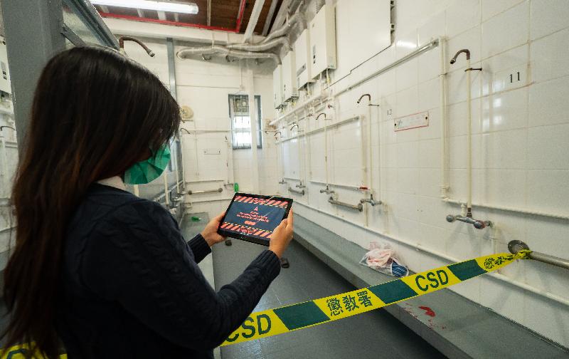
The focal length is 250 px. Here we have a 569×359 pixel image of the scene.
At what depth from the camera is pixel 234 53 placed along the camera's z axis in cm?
475

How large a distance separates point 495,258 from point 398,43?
1.82 metres

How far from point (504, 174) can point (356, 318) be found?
150cm

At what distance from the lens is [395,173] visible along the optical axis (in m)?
2.32

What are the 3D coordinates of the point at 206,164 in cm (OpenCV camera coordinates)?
(-164, -31, 526)

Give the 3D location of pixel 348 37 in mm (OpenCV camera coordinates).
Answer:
(729, -1606, 2822)

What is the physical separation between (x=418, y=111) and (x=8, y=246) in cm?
237

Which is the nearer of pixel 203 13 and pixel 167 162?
pixel 167 162

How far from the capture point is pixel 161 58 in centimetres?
486

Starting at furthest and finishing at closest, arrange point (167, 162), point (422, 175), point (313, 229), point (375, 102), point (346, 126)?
point (313, 229) → point (346, 126) → point (375, 102) → point (422, 175) → point (167, 162)

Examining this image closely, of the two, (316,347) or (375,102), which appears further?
(375,102)

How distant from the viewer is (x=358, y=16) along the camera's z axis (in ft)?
8.54

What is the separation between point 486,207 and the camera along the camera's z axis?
5.28 feet

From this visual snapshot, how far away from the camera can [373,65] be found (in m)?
2.51

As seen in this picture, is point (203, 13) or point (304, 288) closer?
point (304, 288)

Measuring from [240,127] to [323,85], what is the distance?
2547mm

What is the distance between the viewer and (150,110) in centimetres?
53

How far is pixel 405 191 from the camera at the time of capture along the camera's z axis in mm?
2232

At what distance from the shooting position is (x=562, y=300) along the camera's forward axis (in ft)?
4.23

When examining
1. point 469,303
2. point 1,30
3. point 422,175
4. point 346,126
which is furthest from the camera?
point 346,126

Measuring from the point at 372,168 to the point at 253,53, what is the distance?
3507mm

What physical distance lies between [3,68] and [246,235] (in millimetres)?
1969

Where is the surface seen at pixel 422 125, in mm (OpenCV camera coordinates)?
(1113, -432, 2006)
